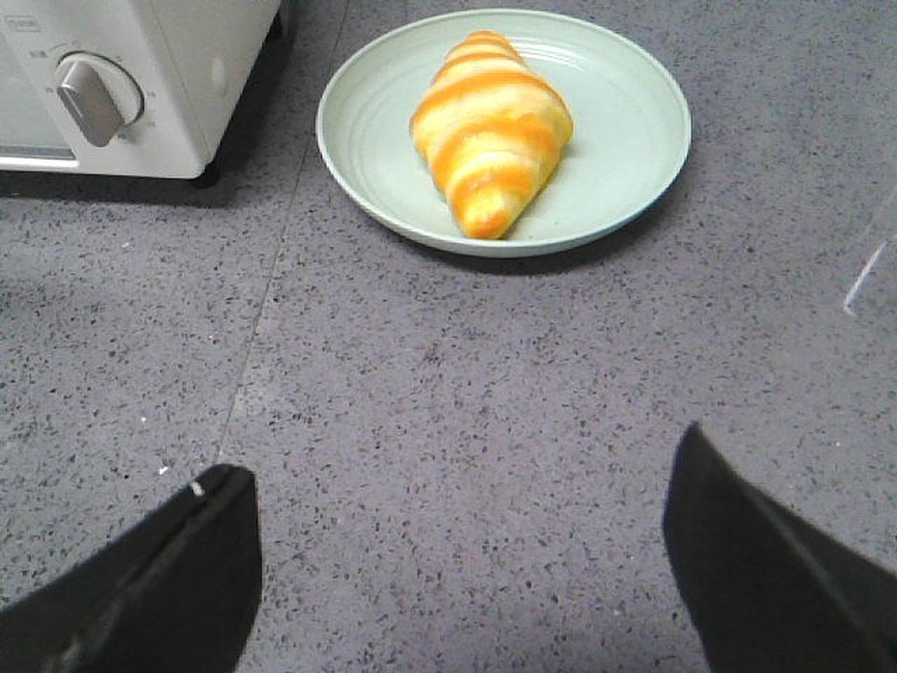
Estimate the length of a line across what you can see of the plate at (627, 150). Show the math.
True size ~ 19.2 cm
Edge pixels: (317, 133), (690, 133)
Apparent size = 690 - 317 = 373 px
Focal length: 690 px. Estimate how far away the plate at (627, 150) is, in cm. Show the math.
Depth = focal length * true size / apparent size = 690 * 19.2 / 373 = 35.5 cm
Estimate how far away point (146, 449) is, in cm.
28.7
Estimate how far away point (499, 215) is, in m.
0.328
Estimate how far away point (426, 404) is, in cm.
29.7
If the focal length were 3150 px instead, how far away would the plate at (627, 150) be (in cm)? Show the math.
Depth = focal length * true size / apparent size = 3150 * 19.2 / 373 = 162.1 cm
